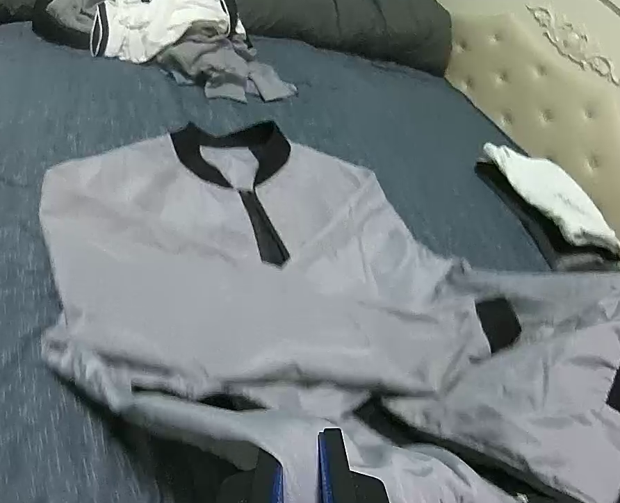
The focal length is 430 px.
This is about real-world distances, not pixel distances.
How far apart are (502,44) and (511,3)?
16.0 cm

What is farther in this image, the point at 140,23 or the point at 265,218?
the point at 140,23

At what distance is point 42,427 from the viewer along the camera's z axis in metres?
0.271

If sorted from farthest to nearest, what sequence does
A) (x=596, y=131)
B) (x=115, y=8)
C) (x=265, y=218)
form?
(x=596, y=131), (x=115, y=8), (x=265, y=218)

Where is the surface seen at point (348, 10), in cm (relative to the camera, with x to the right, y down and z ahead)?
(11.4, -71.3, 111.9)

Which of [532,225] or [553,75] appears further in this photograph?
[553,75]

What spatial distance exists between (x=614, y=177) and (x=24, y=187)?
1.234 meters

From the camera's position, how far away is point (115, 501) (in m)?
0.256

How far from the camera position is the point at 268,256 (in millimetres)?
477

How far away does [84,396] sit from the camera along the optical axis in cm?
30.5

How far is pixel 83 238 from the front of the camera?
391 millimetres

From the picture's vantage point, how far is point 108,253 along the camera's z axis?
390 millimetres

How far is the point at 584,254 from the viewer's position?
745mm

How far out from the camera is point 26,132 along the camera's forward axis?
19.64 inches

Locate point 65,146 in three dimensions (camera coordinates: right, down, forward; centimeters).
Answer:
(-32.5, -15.5, 50.7)

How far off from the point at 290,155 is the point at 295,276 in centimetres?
24.4

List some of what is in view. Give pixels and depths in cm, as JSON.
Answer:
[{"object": "jacket", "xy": [229, 269], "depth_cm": 42.9}, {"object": "cream headboard", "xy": [570, 88], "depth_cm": 98.7}]

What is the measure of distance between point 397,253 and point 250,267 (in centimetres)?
21.5
